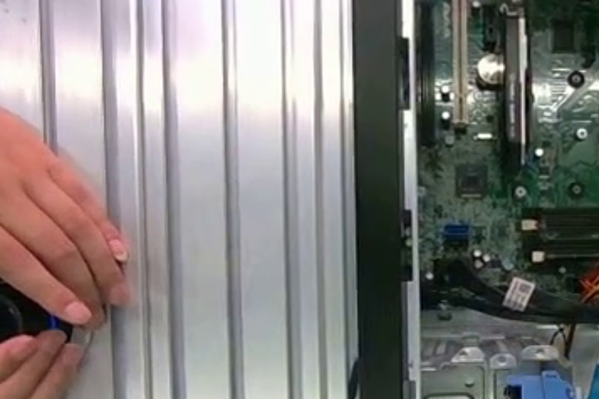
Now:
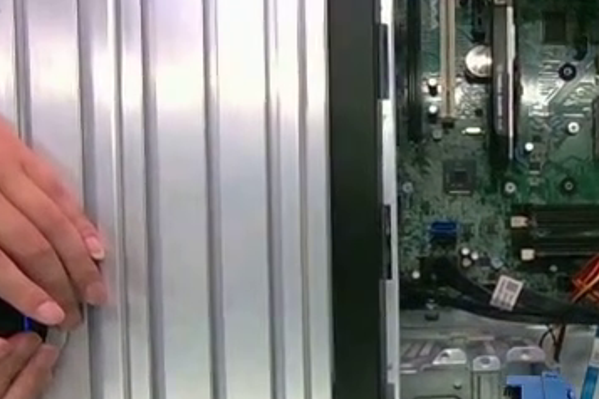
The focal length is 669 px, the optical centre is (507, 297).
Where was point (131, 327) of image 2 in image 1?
[153, 326]
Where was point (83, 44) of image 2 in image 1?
[106, 50]
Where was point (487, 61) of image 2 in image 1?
[498, 68]
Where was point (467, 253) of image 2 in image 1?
[479, 255]
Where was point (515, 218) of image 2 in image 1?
[526, 221]
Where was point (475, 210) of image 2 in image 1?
[487, 213]
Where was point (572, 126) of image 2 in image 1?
[581, 132]
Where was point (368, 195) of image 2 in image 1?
[389, 200]
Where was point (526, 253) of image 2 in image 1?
[536, 256]
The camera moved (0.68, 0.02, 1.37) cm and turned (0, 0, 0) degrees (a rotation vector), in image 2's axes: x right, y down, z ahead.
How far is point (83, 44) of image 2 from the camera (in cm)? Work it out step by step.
Match in image 1: (106, 50)
Lens distortion: too large to triangulate
Depth: about 43.3 cm
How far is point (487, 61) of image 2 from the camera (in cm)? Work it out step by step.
Match in image 1: (498, 68)
Lens distortion: small
Corrected for the turn = (498, 68) rotated by (0, 0, 0) degrees = (498, 68)
Disparity in x = 498 - 487 = 11 px
Pixels from centre = 498 - 507 = -9 px
Depth = (focal length * move right - pixels from centre * move ahead) / disparity = (669 * 0.68 - (-9) * 1.37) / 11 = (454.92 - (-12.33)) / 11 = 467.25 / 11 = 42.5 cm
